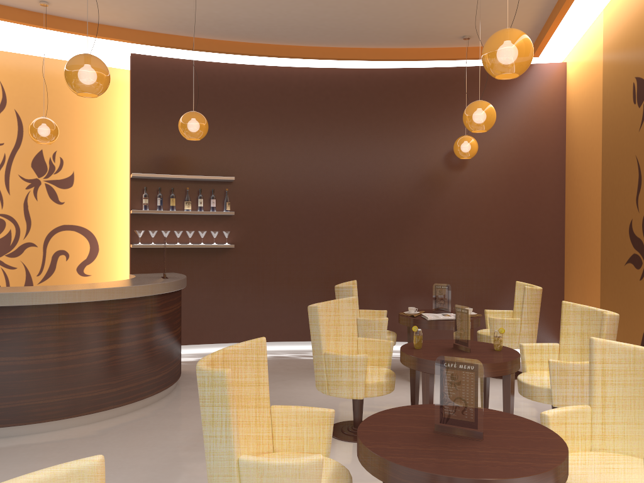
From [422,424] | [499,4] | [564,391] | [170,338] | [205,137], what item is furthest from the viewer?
[205,137]

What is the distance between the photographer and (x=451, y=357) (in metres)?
2.41

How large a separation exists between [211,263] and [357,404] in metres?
3.59

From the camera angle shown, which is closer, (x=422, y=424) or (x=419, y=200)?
(x=422, y=424)

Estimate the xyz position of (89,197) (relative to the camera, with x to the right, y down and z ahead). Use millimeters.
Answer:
(-3102, -583, 7445)

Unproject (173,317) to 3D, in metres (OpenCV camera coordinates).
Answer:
(-1.43, 0.74, 5.39)

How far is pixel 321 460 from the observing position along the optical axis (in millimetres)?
2152

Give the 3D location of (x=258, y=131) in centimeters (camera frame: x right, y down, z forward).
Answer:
(-84, -146, 744)

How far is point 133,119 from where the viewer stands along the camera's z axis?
6978mm

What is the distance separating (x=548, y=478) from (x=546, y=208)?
19.0 ft

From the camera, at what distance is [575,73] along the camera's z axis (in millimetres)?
6784

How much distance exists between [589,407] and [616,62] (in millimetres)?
3867

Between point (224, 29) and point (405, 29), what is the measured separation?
2.18m

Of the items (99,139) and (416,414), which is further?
(99,139)

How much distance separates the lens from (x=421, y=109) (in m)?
7.50

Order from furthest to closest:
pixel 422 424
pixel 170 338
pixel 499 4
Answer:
pixel 499 4 → pixel 170 338 → pixel 422 424

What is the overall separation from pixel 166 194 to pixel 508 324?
4.40 meters

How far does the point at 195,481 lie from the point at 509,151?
5.74 meters

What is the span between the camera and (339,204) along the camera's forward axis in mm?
7553

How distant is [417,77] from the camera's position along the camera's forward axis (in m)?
7.50

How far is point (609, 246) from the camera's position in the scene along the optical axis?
550 cm

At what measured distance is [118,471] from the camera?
361cm

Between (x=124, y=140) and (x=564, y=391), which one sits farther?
(x=124, y=140)
